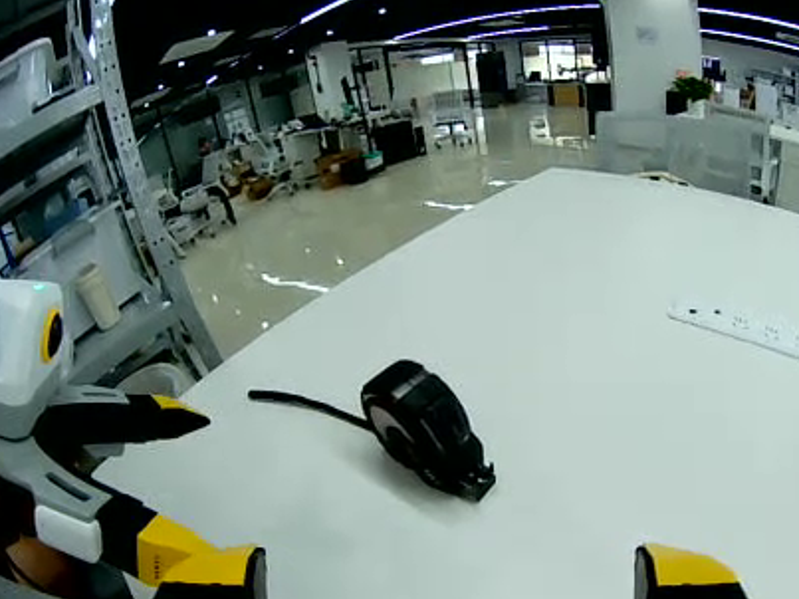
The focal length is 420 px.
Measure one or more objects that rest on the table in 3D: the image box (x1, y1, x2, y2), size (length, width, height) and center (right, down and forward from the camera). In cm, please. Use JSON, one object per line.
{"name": "black tape measure", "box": [248, 359, 496, 502], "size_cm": [16.7, 5.1, 8.3], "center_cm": [-1.6, 9.8, 30.1]}

